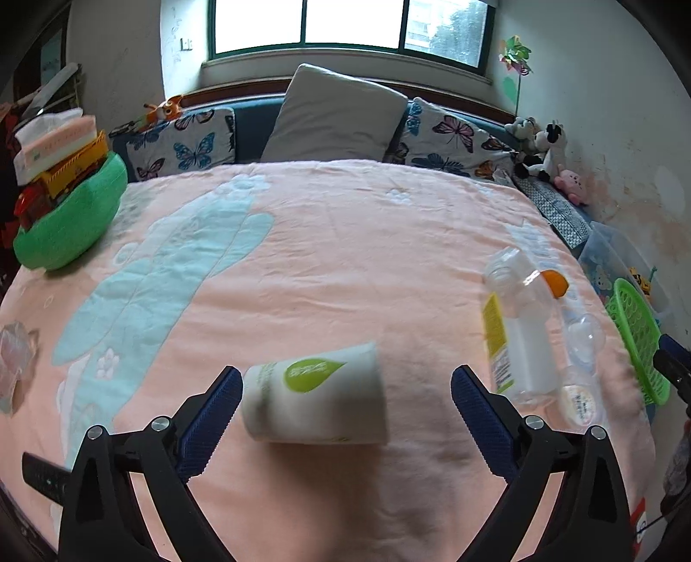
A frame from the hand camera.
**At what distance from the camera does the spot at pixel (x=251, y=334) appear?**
0.224 m

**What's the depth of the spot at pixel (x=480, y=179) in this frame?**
0.958 m

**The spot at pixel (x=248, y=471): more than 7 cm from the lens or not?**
yes

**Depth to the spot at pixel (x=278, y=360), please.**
0.210 m

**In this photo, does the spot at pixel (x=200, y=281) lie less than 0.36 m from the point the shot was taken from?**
yes

